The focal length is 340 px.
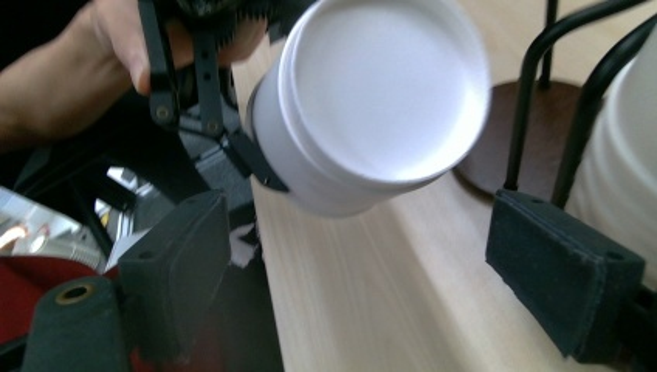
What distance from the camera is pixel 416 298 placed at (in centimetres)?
21.1

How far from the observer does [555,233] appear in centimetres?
7.2

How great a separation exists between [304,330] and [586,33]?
0.318 m

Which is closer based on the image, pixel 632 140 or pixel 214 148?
pixel 632 140

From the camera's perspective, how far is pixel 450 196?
0.239 m

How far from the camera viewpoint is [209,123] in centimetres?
15.8

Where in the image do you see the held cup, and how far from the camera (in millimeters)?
(380,101), 100 millimeters

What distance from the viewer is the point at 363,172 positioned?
0.313 feet

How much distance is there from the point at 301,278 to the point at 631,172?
201 mm

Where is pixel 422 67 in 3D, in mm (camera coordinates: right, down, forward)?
(29, -36, 102)

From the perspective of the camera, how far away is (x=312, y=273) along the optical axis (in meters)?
0.248

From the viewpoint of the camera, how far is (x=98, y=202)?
1514 millimetres

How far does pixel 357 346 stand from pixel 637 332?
0.561 feet

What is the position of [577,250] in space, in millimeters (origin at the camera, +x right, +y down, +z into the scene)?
(49, 13, 66)

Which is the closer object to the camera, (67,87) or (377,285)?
(377,285)

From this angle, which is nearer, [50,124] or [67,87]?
[67,87]

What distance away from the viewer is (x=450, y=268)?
21.3 centimetres
